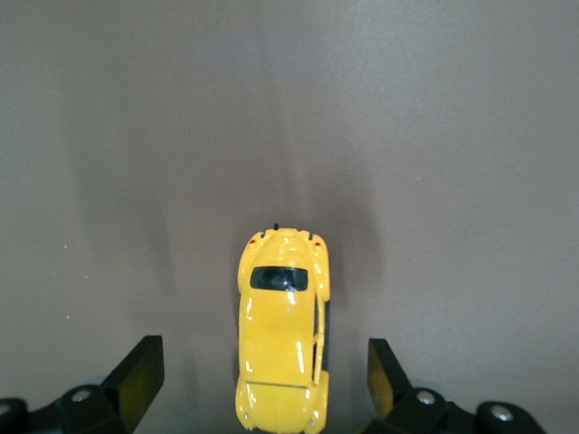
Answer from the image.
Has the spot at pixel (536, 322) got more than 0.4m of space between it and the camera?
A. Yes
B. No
B. No
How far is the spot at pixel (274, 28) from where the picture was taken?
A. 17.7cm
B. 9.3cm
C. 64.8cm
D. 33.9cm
A. 17.7cm
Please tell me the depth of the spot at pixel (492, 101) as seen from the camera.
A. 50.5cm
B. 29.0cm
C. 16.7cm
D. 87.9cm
C. 16.7cm
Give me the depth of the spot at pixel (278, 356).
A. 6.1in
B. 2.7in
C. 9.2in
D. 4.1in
A. 6.1in
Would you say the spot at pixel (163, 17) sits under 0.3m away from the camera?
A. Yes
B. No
A. Yes
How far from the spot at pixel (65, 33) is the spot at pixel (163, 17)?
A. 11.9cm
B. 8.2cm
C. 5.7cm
C. 5.7cm
